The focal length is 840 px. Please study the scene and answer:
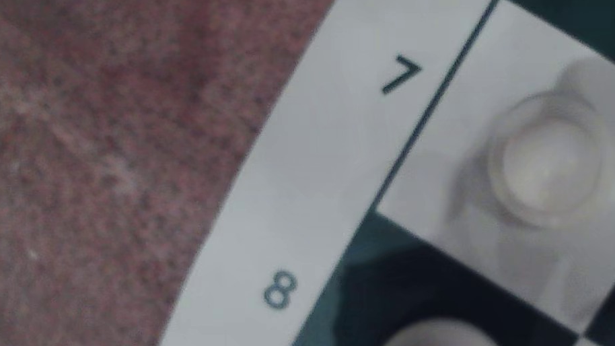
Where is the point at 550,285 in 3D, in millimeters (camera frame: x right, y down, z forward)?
(35, 16, 116)

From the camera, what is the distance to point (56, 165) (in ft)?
0.454

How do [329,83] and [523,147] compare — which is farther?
[329,83]

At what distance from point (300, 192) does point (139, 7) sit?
0.042 metres

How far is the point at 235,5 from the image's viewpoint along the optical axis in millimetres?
127

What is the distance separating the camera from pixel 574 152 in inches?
3.43

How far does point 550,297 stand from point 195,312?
5.5 cm

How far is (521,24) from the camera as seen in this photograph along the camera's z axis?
115 millimetres

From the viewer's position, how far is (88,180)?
0.448 feet

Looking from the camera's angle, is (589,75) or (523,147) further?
(589,75)

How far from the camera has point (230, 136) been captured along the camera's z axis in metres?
0.129

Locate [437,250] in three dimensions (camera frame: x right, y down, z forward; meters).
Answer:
(0.019, 0.011, 0.120)

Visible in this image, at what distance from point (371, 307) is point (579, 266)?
0.031 meters

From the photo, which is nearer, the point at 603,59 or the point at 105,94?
the point at 603,59

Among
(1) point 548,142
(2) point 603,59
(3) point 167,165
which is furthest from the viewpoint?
(3) point 167,165

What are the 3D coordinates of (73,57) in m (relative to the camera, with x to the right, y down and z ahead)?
(-0.041, -0.020, 0.136)

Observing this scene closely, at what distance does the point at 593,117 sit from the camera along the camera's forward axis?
0.109m

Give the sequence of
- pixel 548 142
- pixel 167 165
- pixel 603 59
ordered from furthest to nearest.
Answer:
pixel 167 165, pixel 603 59, pixel 548 142

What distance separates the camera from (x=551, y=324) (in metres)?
0.116

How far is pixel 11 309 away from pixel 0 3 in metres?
0.057

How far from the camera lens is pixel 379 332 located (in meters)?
0.123

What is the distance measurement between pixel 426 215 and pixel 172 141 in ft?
0.139

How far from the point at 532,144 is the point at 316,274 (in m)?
0.047
